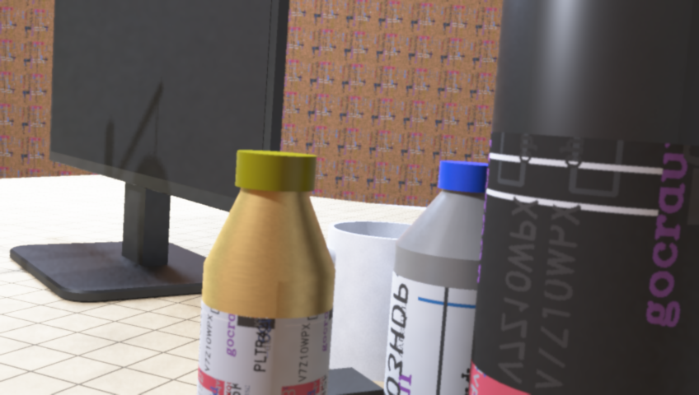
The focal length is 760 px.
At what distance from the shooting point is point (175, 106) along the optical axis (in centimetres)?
61.6

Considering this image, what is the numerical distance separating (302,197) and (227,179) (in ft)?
0.892

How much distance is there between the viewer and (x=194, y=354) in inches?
19.16

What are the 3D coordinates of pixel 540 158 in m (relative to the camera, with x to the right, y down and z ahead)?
(0.066, -0.014, 0.263)

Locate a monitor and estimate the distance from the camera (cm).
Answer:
[157, 128], 64.7 cm

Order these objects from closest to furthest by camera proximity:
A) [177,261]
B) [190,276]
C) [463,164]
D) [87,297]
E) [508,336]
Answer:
[508,336] < [463,164] < [87,297] < [190,276] < [177,261]

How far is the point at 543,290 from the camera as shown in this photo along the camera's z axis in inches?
10.34

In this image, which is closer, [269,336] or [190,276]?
[269,336]

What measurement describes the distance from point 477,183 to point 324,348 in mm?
122

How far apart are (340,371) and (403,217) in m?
0.951

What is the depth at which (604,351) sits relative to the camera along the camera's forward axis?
25.5 centimetres

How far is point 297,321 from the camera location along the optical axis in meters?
0.269

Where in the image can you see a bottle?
(268, 285)

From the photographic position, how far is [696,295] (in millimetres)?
260

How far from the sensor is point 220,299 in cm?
27.0

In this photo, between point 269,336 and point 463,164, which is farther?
point 463,164

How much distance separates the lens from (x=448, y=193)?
367 mm

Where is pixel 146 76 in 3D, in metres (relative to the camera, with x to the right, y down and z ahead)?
(-0.179, -0.107, 0.667)

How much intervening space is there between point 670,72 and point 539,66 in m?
0.042
